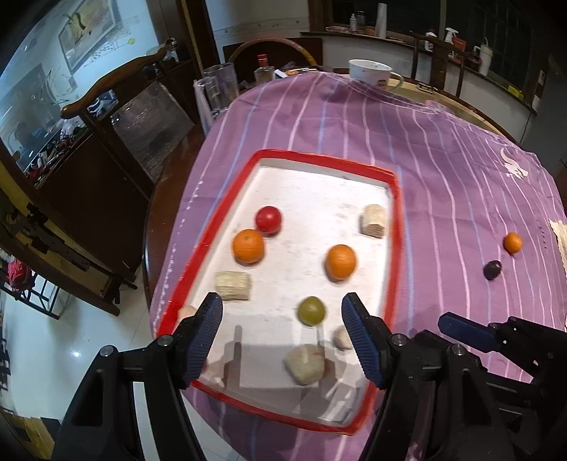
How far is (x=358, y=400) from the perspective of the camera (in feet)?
0.490

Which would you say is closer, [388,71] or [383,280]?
[383,280]

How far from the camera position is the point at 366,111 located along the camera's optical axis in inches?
15.49

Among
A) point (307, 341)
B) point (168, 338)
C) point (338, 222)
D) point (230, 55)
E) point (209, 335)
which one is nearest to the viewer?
point (168, 338)

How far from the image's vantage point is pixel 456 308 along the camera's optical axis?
0.585ft

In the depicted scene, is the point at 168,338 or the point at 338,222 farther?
the point at 338,222

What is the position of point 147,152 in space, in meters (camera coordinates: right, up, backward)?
(-0.401, 0.255, -0.520)

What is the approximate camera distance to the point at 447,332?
12.2 cm

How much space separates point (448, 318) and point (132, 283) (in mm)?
1458

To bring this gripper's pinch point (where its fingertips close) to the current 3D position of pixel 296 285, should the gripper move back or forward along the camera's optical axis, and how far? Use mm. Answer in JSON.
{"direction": "forward", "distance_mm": 87}

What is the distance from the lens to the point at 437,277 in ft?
0.659

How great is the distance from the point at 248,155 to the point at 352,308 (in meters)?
0.290

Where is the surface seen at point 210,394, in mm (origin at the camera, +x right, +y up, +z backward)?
(-61, -133, -143)

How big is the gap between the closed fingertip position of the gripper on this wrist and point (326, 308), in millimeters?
74

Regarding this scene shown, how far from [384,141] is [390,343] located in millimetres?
356

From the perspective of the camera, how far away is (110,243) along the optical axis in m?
0.892

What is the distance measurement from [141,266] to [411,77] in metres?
2.137

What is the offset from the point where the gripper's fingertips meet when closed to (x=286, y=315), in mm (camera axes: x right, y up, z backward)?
(4, -40, -72)

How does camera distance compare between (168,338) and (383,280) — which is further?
(383,280)

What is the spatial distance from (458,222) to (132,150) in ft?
2.463

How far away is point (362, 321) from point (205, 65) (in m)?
1.839

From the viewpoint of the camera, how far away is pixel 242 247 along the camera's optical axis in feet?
0.709

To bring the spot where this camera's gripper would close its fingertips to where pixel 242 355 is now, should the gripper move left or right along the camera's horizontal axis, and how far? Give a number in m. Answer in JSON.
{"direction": "left", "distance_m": 0.038}

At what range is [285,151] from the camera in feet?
0.942

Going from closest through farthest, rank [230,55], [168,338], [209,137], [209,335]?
[168,338] < [209,335] < [209,137] < [230,55]

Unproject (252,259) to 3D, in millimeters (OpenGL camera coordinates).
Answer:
(-31, -21, -220)

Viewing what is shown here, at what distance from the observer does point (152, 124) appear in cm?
48.9
